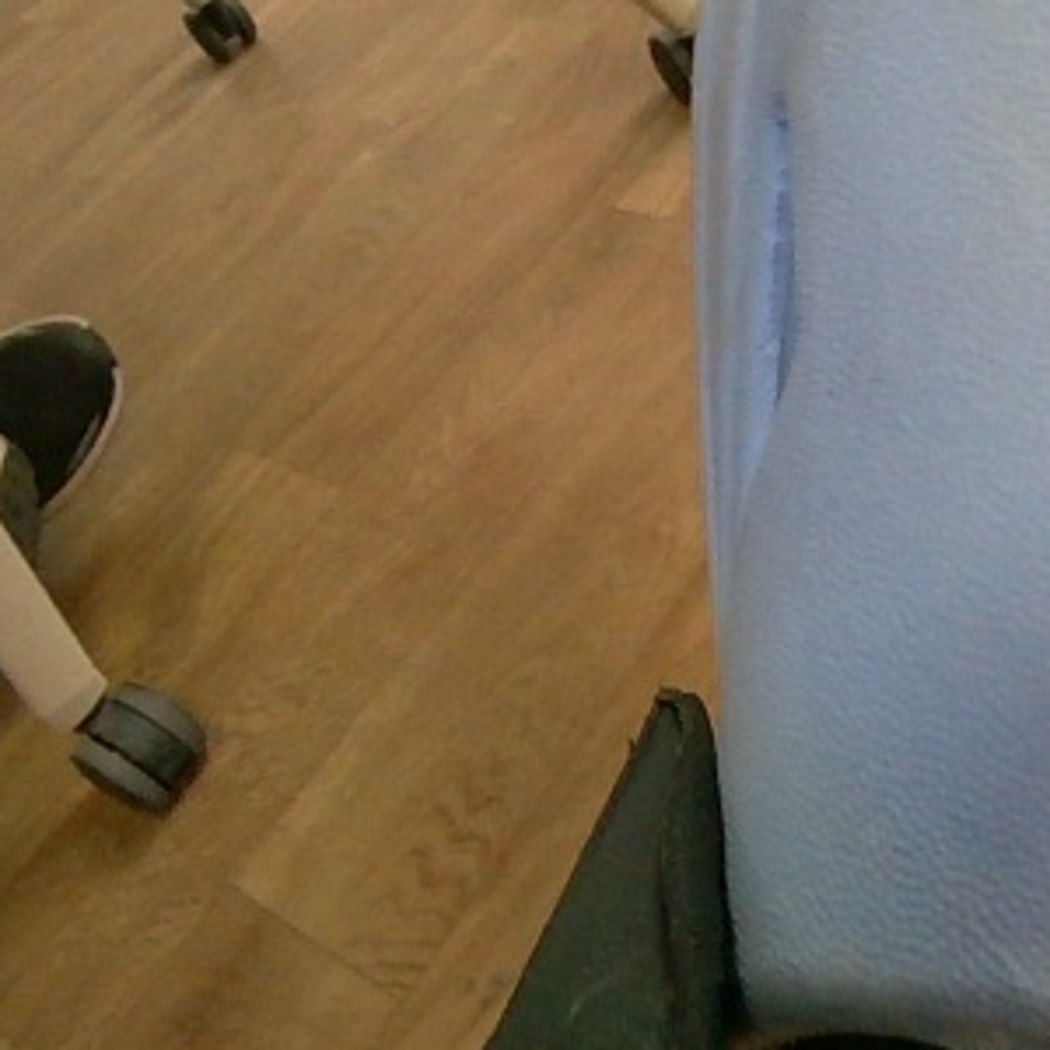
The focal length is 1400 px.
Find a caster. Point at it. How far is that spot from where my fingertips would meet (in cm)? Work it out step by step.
Where the fingertips would meet: at (729, 733), depth ~ 10.2 cm
Caster: at (138, 750), depth ~ 66.1 cm
Ahead = object depth - fingertip depth = 66.1 - 10.2 = 55.9 cm
Right of the fingertips ~ -23.1 cm
Down from the fingertips ~ 12.6 cm
Total distance = sqrt(ahead**2 + right**2 + down**2) = sqrt(55.9**2 + (-23.1)**2 + 12.6**2) = 61.8 cm
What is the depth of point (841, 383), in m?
0.07
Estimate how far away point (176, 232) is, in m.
1.06
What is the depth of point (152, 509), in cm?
85.0
